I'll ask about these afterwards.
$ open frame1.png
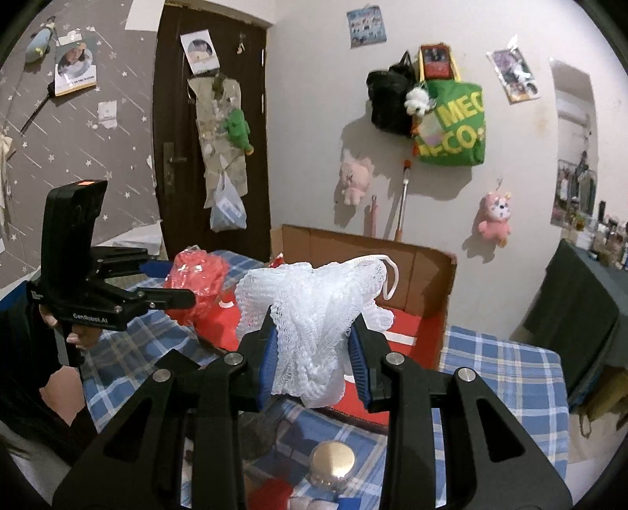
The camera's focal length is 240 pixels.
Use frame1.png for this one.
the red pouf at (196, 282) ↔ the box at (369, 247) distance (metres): 0.317
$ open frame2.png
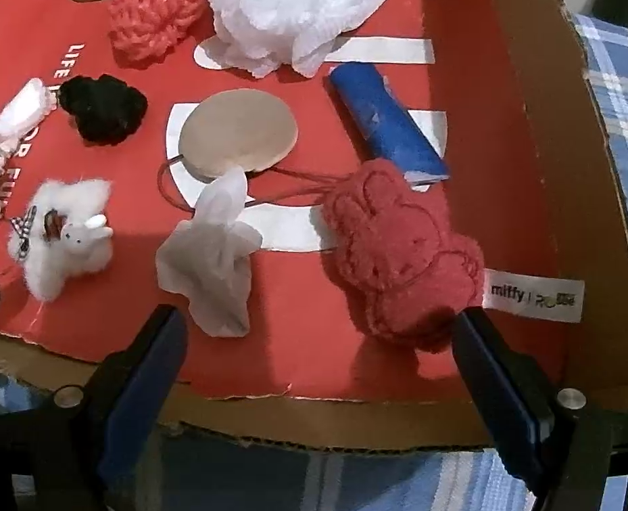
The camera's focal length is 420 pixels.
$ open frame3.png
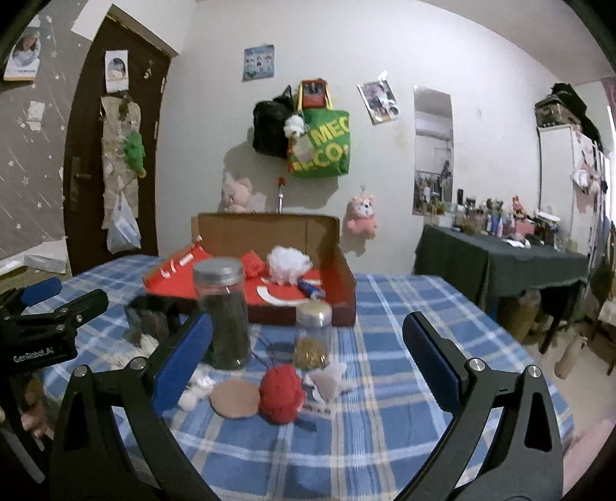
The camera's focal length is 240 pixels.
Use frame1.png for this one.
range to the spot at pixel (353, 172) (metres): 1.208
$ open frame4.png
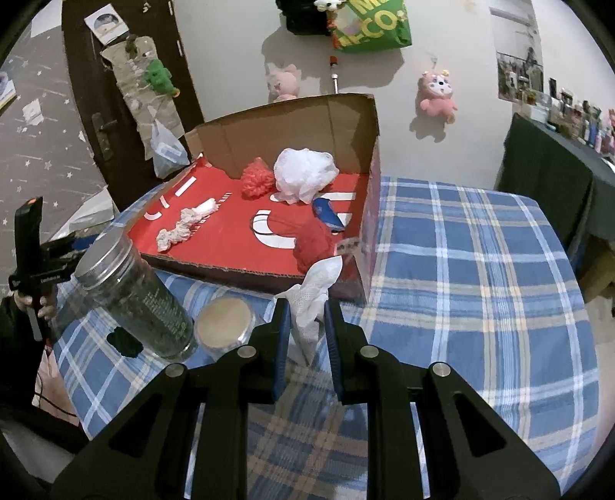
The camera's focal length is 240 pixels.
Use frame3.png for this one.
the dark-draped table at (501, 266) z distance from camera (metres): 0.734
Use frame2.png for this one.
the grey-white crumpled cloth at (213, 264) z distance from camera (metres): 0.146
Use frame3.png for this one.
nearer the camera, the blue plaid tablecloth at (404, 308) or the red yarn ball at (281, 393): red yarn ball
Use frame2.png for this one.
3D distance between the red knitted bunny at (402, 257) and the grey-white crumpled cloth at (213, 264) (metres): 0.066
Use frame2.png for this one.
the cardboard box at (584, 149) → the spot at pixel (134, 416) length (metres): 0.141
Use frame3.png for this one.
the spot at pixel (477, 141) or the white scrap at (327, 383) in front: white scrap at (327, 383)
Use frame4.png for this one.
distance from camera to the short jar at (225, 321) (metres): 0.126
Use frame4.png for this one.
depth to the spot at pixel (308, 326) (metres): 0.127
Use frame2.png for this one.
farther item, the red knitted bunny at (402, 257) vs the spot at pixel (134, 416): red knitted bunny at (402, 257)
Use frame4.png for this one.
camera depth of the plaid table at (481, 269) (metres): 0.197
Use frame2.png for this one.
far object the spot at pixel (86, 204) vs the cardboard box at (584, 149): spot at pixel (86, 204)
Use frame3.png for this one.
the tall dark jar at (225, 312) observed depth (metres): 0.232
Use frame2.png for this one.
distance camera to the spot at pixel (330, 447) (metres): 0.105
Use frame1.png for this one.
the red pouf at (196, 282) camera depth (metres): 0.200
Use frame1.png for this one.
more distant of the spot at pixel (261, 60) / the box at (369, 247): spot at pixel (261, 60)
